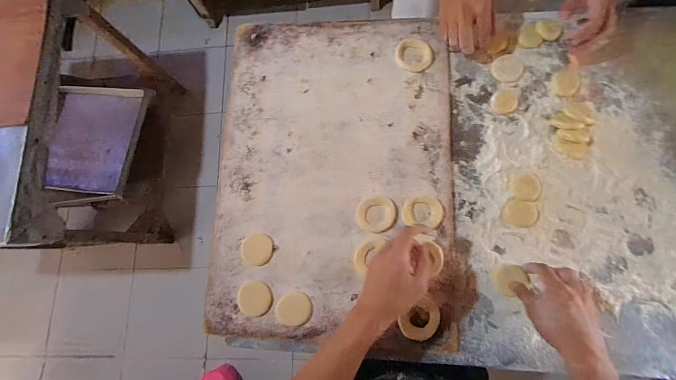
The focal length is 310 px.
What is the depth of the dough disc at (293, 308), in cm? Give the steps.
Opposite edges: (275, 308), (312, 308)
True size ≈ 6.3 cm
Size in pixels = 312 − 275 = 37 px
Depth = focal length × true size ÷ size in pixels = 310 × 6.3 ÷ 37 = 52.8 cm
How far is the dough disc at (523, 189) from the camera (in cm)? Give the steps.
Opposite edges: (509, 188), (541, 188)
True size ≈ 5.5 cm
Size in pixels = 541 − 509 = 32 px
Depth = focal length × true size ÷ size in pixels = 310 × 5.5 ÷ 32 = 53.3 cm
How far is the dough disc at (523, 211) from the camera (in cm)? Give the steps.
Opposite edges: (502, 213), (539, 213)
True size ≈ 6.4 cm
Size in pixels = 539 − 502 = 37 px
Depth = focal length × true size ÷ size in pixels = 310 × 6.4 ÷ 37 = 53.6 cm
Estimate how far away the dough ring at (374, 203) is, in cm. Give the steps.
Opposite edges: (355, 214), (397, 214)
True size ≈ 7.3 cm
Size in pixels = 397 − 355 = 42 px
Depth = focal length × true size ÷ size in pixels = 310 × 7.3 ÷ 42 = 53.9 cm
